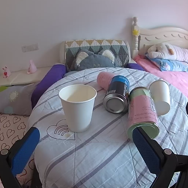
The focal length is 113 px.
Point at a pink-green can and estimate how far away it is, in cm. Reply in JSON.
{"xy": [142, 114], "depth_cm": 19.6}
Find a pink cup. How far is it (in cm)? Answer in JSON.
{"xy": [104, 79], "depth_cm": 36.8}
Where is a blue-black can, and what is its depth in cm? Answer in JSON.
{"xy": [118, 94], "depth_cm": 26.3}
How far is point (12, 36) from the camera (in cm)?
115.0
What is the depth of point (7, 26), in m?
1.060
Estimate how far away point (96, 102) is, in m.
0.336
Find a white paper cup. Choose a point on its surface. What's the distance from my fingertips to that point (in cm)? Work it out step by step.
Where the fingertips would meet: pixel (85, 124), depth ~ 13.1 cm
White paper cup: pixel (77, 107), depth ~ 19.9 cm
Ahead = object depth - fingertip depth = 19.9 - 13.1 = 6.8 cm
Right of the fingertips ~ -1.3 cm
Down from the fingertips ~ -1.3 cm
Straight-line distance = sqrt(ahead**2 + right**2 + down**2) = sqrt(6.8**2 + (-1.3)**2 + (-1.3)**2) = 7.0 cm
